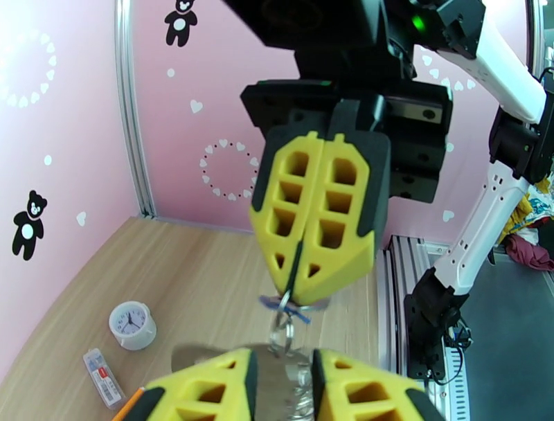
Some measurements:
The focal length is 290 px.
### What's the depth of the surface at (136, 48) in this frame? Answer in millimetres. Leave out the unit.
599

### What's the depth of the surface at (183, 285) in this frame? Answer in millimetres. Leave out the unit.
569

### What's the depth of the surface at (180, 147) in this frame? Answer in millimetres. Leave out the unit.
733

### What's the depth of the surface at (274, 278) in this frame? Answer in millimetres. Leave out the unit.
108

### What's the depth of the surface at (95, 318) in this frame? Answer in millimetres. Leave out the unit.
470

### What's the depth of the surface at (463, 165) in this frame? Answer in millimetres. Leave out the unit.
585

